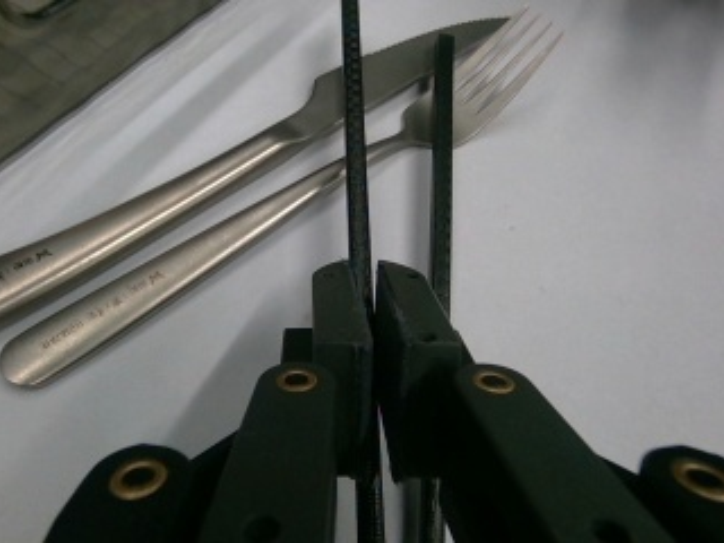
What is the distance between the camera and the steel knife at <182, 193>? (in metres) 0.128 m.
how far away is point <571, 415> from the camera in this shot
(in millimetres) 127 mm.
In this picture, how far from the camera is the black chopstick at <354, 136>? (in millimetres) 144 mm.
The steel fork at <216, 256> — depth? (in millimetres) 124 mm.
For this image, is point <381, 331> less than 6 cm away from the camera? No.
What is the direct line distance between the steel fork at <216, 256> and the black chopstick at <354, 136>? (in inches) 2.1 in.
